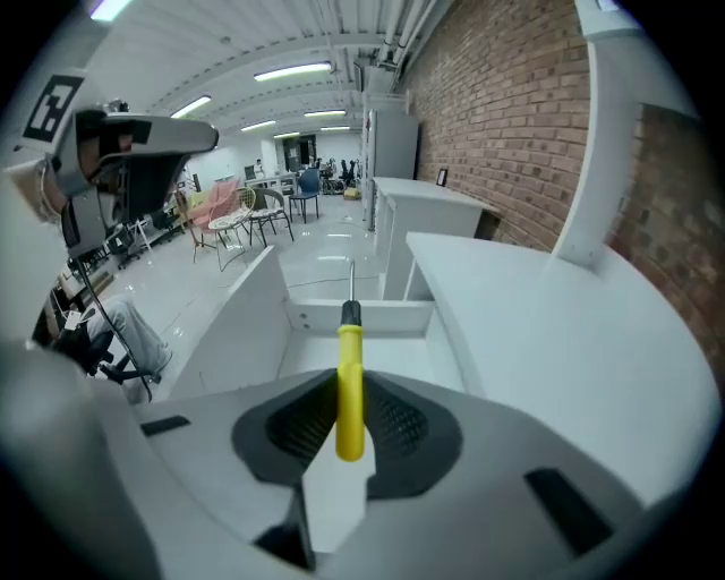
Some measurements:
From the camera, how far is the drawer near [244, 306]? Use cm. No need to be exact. 20
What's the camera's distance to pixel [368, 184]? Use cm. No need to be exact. 204
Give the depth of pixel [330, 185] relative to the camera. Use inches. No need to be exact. 176
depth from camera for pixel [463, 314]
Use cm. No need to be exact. 13
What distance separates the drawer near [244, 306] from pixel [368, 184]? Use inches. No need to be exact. 92
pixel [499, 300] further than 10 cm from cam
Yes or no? Yes
